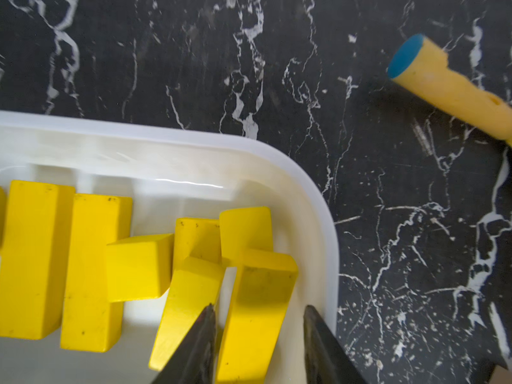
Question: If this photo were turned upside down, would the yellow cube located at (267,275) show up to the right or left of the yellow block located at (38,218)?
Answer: Left

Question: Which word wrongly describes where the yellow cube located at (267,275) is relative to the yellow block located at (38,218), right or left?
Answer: Left

